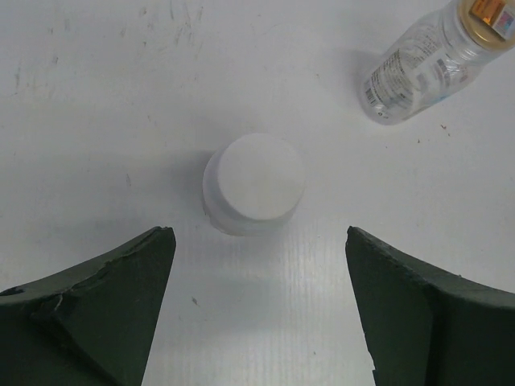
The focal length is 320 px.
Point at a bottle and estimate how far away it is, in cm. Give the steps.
Pixel: (442, 52)
Endpoints: (419, 20), (459, 90)
Apparent size = √((459 − 419)² + (90 − 20)²) = 81 px
Actual size ≈ 4.7 cm
Depth = focal length × actual size / apparent size = 320 × 4.7 / 81 = 18.6 cm
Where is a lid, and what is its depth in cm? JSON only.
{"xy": [487, 19], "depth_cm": 15.7}
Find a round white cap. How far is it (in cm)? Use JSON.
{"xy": [254, 180], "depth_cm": 13.3}
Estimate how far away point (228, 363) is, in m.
0.20
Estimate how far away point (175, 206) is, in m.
0.21
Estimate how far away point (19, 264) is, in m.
0.19
